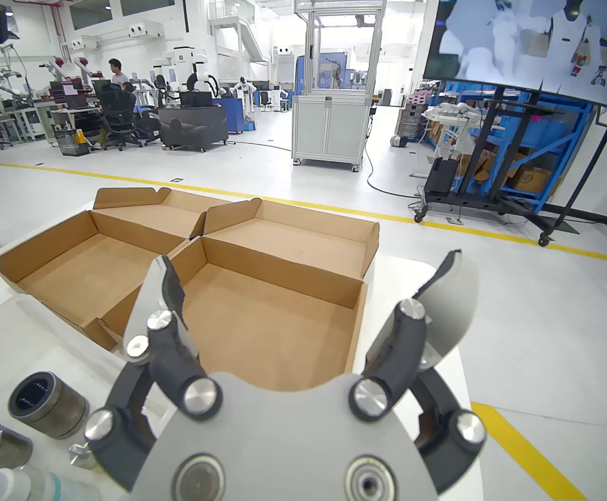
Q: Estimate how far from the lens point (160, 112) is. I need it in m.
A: From the lens, point (160, 112) is about 3.964 m away.
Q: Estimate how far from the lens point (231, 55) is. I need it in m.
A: From the lens, point (231, 55) is about 5.058 m away.
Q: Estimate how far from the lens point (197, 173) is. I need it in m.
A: From the lens, point (197, 173) is about 3.038 m away.
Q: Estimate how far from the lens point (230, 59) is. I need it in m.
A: From the lens, point (230, 59) is about 5.086 m away.
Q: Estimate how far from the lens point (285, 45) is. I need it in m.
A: From the lens, point (285, 45) is about 5.169 m away.
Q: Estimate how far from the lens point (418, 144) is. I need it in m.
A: From the lens, point (418, 144) is about 4.398 m away.
